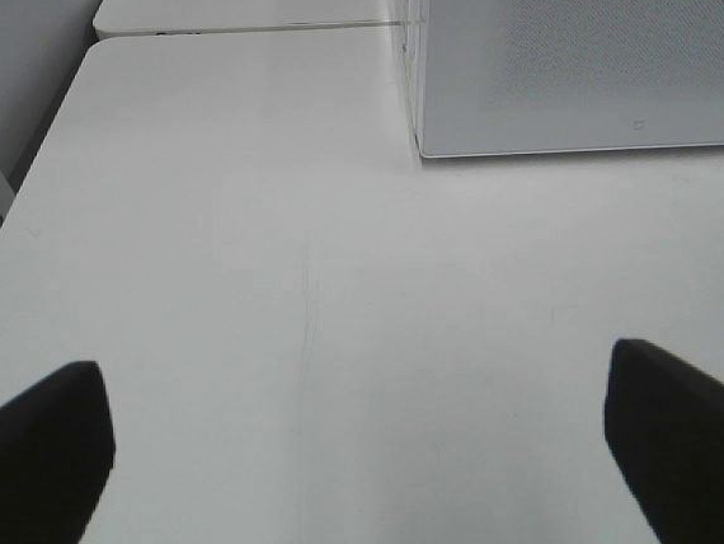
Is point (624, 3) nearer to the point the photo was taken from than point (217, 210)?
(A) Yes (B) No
A
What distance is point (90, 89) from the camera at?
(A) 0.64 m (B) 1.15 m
A
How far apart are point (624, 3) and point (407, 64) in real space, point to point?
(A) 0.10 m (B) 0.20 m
B
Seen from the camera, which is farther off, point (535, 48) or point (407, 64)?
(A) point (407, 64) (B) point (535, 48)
A
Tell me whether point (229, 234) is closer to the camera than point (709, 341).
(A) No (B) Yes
A
